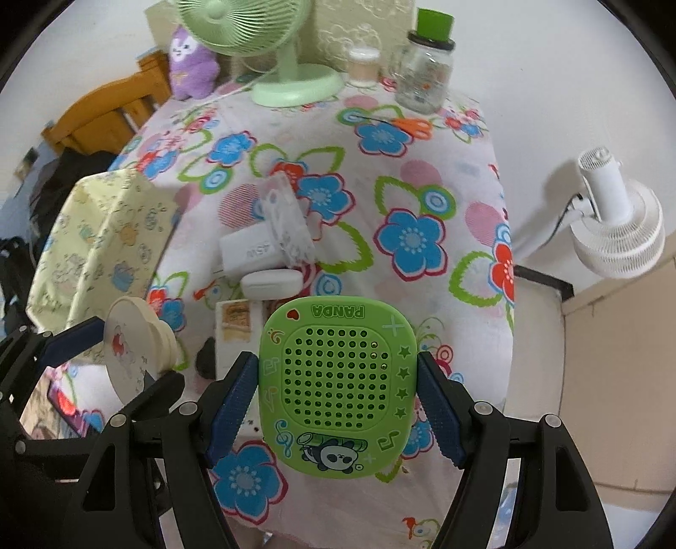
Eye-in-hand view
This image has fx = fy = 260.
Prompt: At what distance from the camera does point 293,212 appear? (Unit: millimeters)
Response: 209

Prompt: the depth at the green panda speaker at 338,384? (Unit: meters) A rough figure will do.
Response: 0.11

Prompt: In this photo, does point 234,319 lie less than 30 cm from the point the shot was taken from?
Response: yes

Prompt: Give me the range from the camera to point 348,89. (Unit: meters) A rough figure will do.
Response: 0.37

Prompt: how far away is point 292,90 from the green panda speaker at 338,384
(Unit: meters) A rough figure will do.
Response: 0.45

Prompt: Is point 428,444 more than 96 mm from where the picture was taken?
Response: yes

